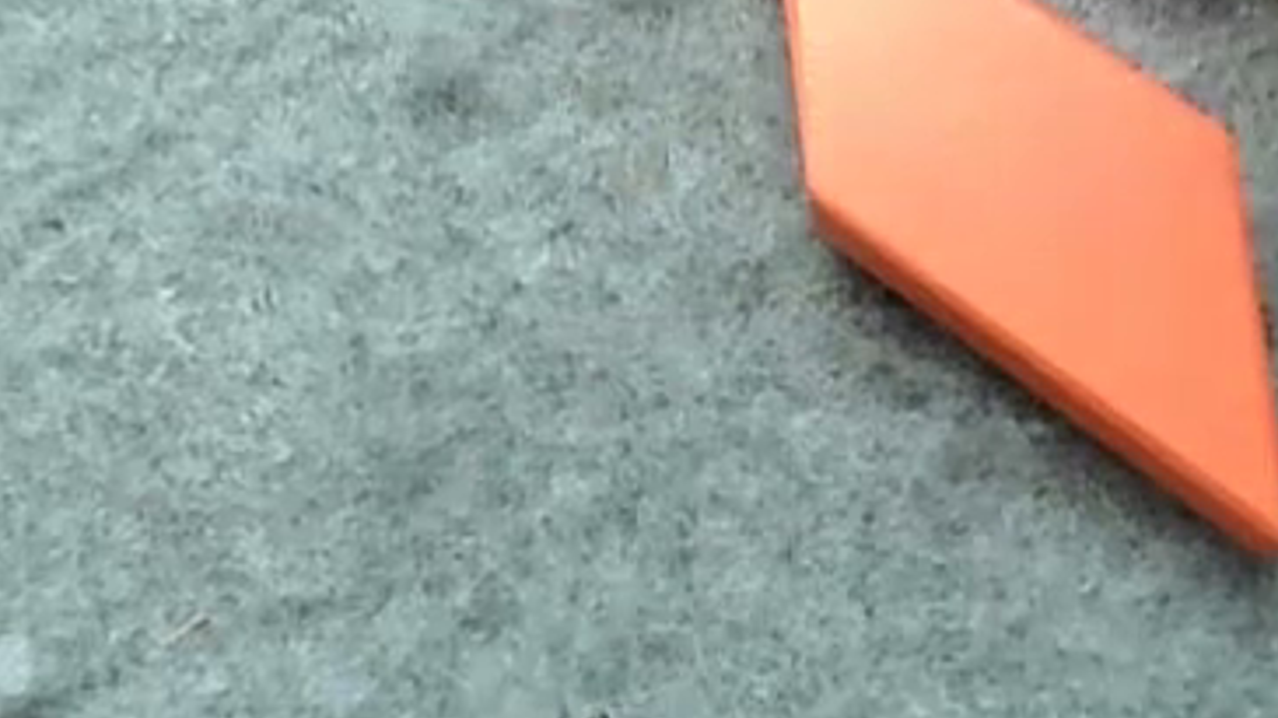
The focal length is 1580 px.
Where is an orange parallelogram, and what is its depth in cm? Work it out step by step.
Location: (1034, 183)
Edge pixels: (935, 320), (1124, 59)
Apparent size = √((1124 - 935)² + (320 - 59)²) = 322 px
Physical size ≈ 2.6 cm
Distance = focal length · physical size / apparent size = 1580 · 2.6 / 322 = 12.8 cm
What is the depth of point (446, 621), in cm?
14.4
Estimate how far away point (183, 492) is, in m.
0.15
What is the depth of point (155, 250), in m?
0.15
